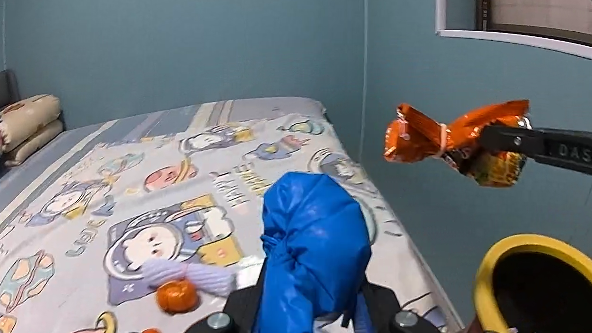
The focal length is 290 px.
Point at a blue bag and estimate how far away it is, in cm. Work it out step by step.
Pixel: (310, 270)
Opposite edges: (262, 273), (363, 281)
Size in pixels = √((363 - 262)² + (281 - 273)²) = 101 px
Actual size ≈ 3.4 cm
Depth = focal length × actual size / size in pixels = 290 × 3.4 / 101 = 9.8 cm
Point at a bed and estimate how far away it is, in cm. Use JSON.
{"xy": [74, 204], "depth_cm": 60.5}
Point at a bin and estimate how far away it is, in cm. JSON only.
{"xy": [489, 275], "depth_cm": 30.9}
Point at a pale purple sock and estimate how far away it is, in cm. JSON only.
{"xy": [187, 275], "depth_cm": 38.7}
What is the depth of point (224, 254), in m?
0.466
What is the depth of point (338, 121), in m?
1.759
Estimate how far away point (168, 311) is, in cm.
35.3
